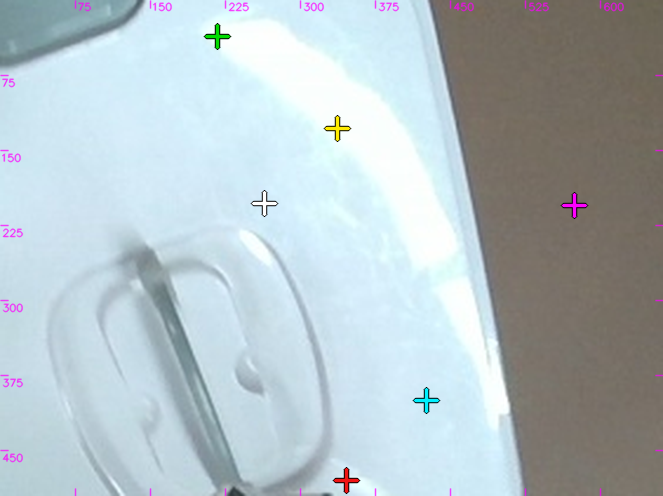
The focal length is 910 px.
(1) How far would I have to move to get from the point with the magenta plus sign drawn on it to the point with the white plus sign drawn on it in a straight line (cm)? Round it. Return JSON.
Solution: {"result_cm": 27}
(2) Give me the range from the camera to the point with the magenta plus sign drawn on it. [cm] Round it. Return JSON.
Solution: {"result_cm": 54}
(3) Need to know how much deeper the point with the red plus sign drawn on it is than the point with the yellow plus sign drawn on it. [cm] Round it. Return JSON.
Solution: {"result_cm": 6}
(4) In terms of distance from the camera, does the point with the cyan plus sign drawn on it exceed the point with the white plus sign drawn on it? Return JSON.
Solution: {"result": true}
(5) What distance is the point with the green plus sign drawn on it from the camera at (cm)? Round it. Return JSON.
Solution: {"result_cm": 30}
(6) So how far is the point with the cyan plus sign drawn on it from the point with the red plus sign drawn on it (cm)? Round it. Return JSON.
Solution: {"result_cm": 5}
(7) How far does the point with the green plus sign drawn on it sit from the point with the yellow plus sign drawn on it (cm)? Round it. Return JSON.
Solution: {"result_cm": 5}
